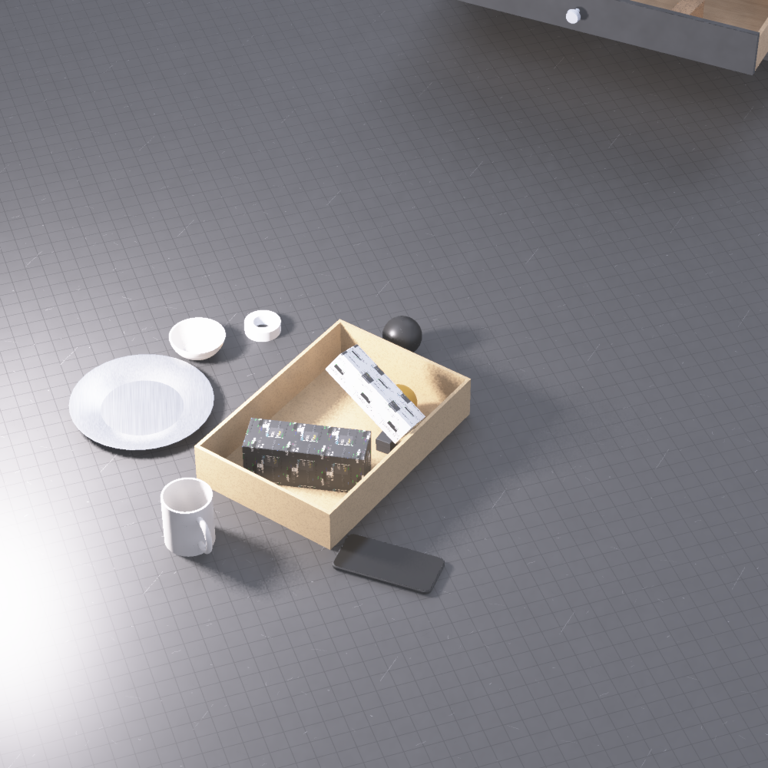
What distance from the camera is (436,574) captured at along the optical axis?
3.408 meters

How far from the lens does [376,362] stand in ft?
12.310

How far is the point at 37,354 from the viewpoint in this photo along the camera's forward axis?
3.804m

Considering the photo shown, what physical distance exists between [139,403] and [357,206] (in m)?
0.643

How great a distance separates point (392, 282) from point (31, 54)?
3.319ft

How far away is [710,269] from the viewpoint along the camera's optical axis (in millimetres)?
3977

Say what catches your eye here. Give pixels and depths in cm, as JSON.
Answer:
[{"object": "bowl", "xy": [196, 338], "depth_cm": 382.6}, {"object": "ball", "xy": [403, 332], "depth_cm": 375.5}]

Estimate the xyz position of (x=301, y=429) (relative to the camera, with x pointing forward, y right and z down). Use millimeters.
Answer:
(3547, -128, 71)

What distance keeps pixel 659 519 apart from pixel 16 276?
122.1 centimetres

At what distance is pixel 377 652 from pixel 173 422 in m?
0.594

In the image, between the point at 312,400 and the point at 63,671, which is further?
the point at 312,400

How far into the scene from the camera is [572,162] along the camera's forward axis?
4.218m

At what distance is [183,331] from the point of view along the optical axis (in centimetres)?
381.9

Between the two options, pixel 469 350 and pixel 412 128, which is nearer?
pixel 469 350

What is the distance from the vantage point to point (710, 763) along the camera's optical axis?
3.145m

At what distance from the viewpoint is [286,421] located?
12.054ft

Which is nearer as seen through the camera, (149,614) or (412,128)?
(149,614)

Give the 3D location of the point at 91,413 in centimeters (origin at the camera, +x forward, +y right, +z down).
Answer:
(367.9, -47.2, 4.8)
